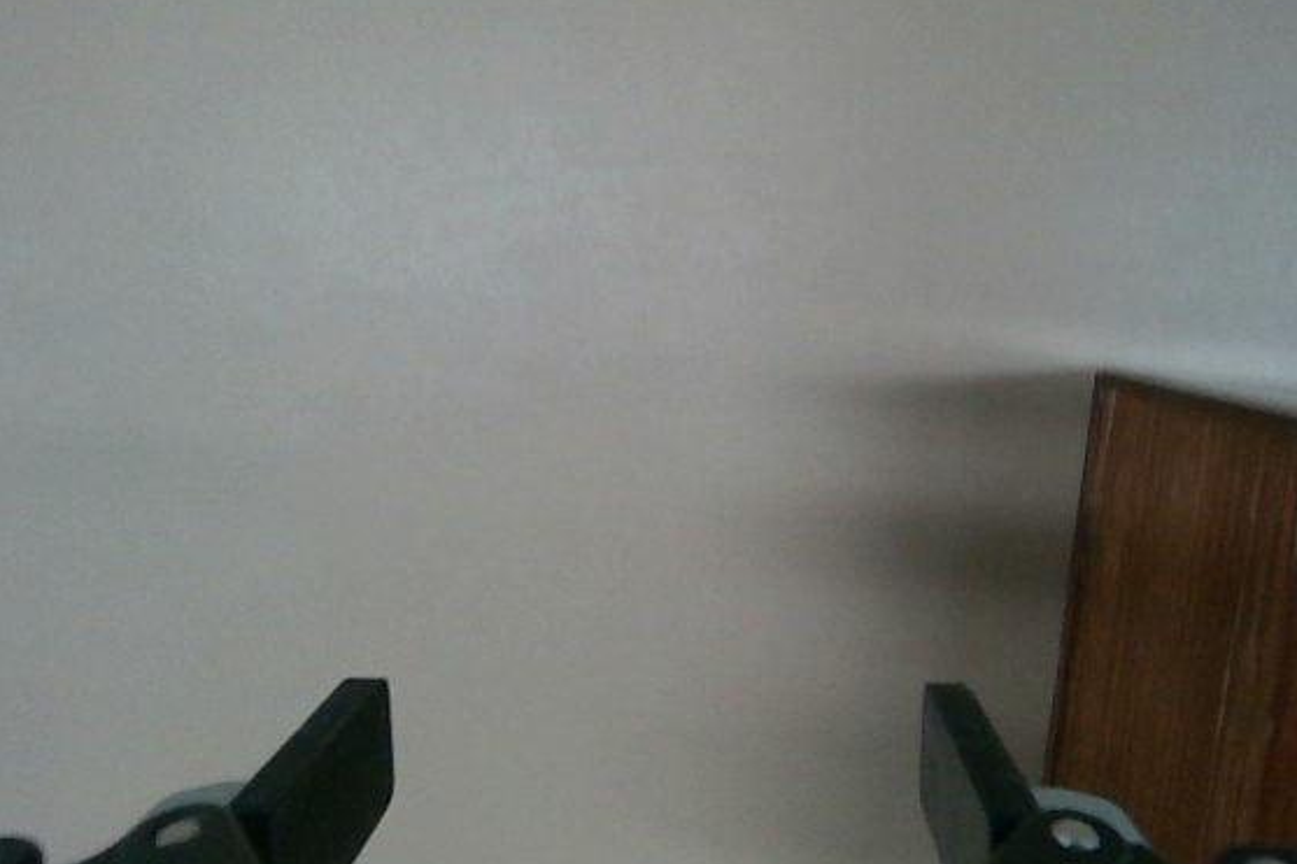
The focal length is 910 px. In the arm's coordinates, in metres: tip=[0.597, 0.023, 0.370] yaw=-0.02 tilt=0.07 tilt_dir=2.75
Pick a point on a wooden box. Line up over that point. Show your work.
Wooden box: at (1230, 639)
Going straight down, the gripper lands at: (736, 453)
Gap right in the picture: about 0.202 m
Gap up in the picture: about -0.054 m
Picture right, in the arm's axes = (cos(yaw), sin(yaw)) = (cos(-0.02), sin(-0.02)) = (1.000, -0.020)
Picture up, in the arm's axes = (-sin(yaw), cos(yaw)) = (0.020, 1.000)
Move = gap right * picture right + gap up * picture up = 0.202 * (1.000, -0.020) + (-0.054) * (0.020, 1.000) = (0.201, -0.058) m
New position = tip + move = (0.597, 0.023) + (0.201, -0.058) = (0.798, -0.035) m
Length of the move = sqrt(0.201^2 + (-0.058)^2) = 0.209 m
Lined up to begin with (within 0.02 m)? 0.209 >= 0.02, so no
